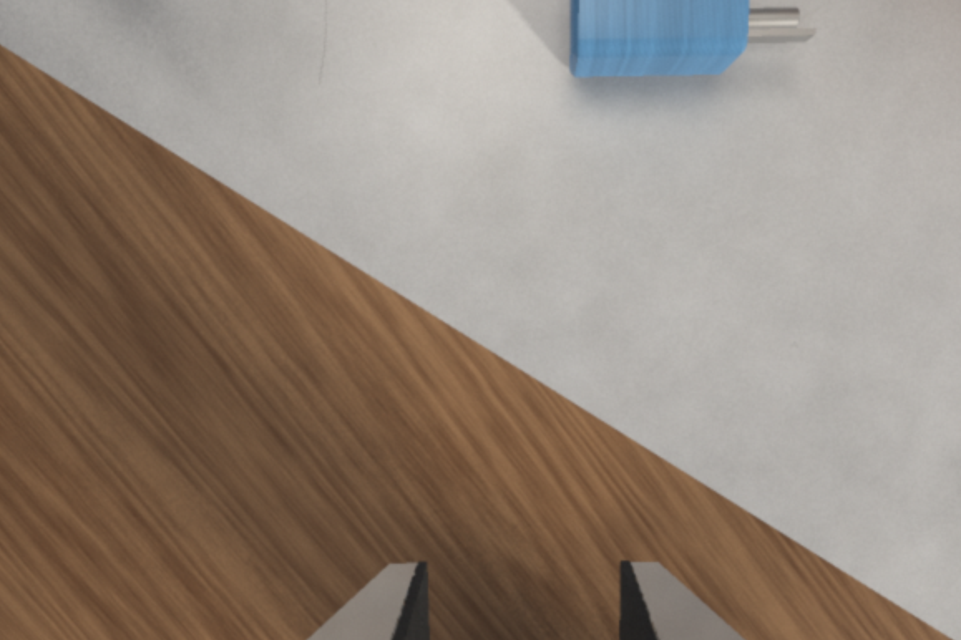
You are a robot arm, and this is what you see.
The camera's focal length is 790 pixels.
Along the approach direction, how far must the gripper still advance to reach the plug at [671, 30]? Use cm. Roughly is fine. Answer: about 4cm
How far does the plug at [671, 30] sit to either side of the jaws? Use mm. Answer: right: 31mm
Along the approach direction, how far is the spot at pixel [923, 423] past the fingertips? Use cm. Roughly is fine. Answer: about 7cm
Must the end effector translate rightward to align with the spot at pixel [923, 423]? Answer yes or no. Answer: yes
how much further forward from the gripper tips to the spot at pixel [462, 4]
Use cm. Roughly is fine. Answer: about 7cm
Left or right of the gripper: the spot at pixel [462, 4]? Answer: left
